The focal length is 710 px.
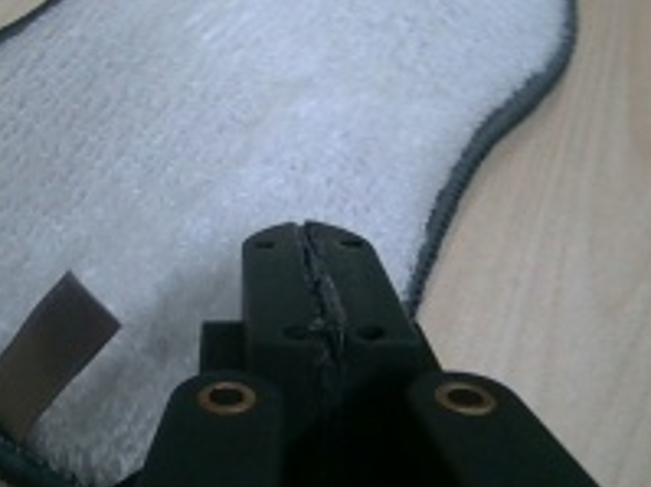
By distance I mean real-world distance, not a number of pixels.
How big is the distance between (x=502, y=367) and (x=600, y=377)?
21 millimetres

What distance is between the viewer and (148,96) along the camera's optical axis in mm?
140

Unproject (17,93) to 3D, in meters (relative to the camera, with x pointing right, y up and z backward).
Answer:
(-0.060, 0.029, -0.132)

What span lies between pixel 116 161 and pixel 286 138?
0.035m

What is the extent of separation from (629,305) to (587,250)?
14 millimetres

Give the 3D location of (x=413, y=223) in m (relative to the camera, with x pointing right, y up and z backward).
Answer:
(0.017, 0.004, -0.148)

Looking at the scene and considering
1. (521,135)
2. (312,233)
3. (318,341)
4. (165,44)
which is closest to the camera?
(318,341)

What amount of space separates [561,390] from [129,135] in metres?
0.098

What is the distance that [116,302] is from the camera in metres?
0.120

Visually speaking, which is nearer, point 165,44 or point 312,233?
point 312,233

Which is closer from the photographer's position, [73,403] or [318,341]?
[318,341]

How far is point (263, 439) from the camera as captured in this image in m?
0.065

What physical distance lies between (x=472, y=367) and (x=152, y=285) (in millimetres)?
63

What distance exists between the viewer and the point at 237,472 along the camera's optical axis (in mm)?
60

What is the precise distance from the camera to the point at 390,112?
155 millimetres

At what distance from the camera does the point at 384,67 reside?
0.519 ft

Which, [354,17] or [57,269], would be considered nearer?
[57,269]

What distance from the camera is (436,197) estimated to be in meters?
0.152

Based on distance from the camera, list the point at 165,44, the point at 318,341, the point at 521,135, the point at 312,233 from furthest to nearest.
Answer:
the point at 521,135, the point at 165,44, the point at 312,233, the point at 318,341

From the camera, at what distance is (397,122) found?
15.5cm

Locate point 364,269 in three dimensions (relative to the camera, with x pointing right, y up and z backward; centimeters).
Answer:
(0.5, -0.3, -9.5)

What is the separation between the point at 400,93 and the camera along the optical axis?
0.516 ft
